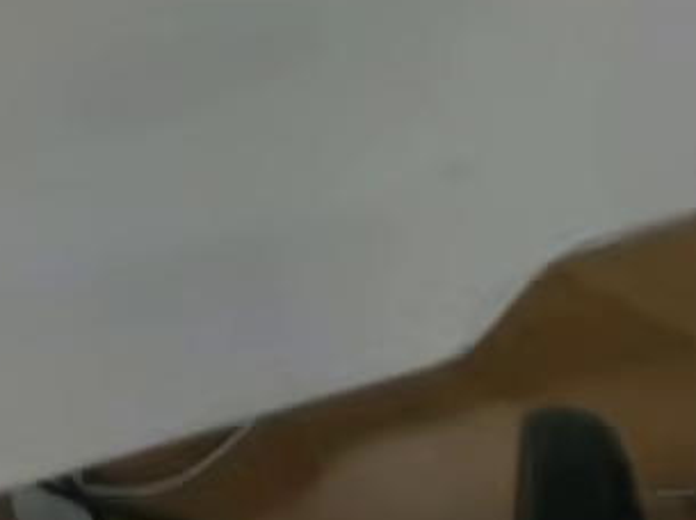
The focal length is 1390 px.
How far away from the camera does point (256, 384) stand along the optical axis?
0.453 m

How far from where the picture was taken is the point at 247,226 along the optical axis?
1.517ft

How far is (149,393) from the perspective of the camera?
17.79 inches

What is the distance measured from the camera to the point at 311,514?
3.907ft

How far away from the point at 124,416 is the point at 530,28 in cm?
18.8

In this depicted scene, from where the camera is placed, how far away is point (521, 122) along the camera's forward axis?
47.1 cm

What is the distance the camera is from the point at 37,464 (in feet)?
1.467

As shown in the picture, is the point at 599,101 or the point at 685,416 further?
the point at 685,416

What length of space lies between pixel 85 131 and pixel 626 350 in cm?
84.2

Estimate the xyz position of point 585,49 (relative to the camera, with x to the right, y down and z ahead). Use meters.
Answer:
(0.081, -0.072, 0.476)

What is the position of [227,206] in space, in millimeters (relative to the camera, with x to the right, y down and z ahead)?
(-40, -18, 463)

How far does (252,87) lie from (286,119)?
0.053 feet

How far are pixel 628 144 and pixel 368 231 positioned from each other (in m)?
0.093

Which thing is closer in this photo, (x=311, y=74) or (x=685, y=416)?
(x=311, y=74)

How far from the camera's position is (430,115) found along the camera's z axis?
47.0cm

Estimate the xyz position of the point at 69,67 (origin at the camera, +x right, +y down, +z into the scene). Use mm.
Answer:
(-94, -65, 470)

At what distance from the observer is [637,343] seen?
123.2 centimetres

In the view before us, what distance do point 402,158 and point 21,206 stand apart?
5.01 inches

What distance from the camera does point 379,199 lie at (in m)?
0.465

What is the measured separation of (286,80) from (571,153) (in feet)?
0.326
